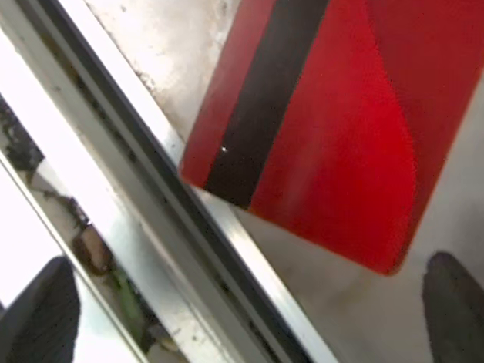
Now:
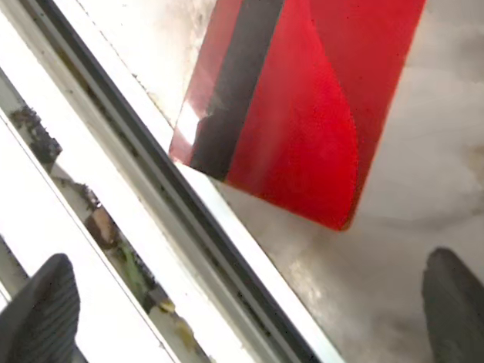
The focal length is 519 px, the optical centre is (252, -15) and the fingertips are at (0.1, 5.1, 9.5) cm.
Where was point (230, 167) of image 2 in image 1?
[256, 191]
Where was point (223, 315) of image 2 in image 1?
[236, 358]
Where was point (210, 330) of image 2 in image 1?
out of view
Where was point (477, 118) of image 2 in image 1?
out of view
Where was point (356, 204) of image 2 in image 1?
[408, 244]
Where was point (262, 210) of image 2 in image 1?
[291, 245]
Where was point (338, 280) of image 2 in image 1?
[380, 332]
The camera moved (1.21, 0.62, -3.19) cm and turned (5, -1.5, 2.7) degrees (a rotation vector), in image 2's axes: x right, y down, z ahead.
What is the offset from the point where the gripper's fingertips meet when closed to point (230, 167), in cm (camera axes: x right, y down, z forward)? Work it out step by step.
Same point in image 1: (256, 191)
Lens distortion: small
Corrected for the turn = (256, 191) rotated by (-5, 1.5, -2.7) degrees = (281, 245)
Shift in y = 245 - 167 = 78 px
Pixels from centre = 245 - (-15) = 260 px
Depth = (focal length * move down - pixels from centre * move ahead) / shift = (519 * 0.62 - 260 * (-3.19)) / 78 = (321.78 - (-829.4)) / 78 = 1151.18 / 78 = 14.8 cm
Right of the camera ≈ -0.6 cm
Down from the camera ≈ 4.8 cm
From the fingertips = (right, down, depth) - fingertips = (-0.6, 4.8, 14.8) - (0.1, 5.1, 9.5) = (-0.7, -0.3, 5.3) cm
If I closed now, would that point be between the fingertips? no
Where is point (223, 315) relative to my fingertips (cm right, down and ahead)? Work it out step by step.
Same point in image 1: (236, 358)
Lens distortion: small
Corrected for the turn = (236, 358) rotated by (-5, 1.5, -2.7) degrees = (269, 432)
Shift in y = 432 - 315 = 117 px
Pixels from centre = 432 - (-15) = 447 px
Depth = (focal length * move down - pixels from centre * move ahead) / shift = (519 * 0.62 - 447 * (-3.19)) / 117 = (321.78 - (-1425.93)) / 117 = 1747.71 / 117 = 14.9 cm
Right of the camera ≈ -0.8 cm
Down from the camera ≈ 8.8 cm
From the fingertips = (right, down, depth) - fingertips = (-0.8, 8.8, 14.9) - (0.1, 5.1, 9.5) = (-0.9, 3.7, 5.4) cm
If I closed now, would that point be between the fingertips? no
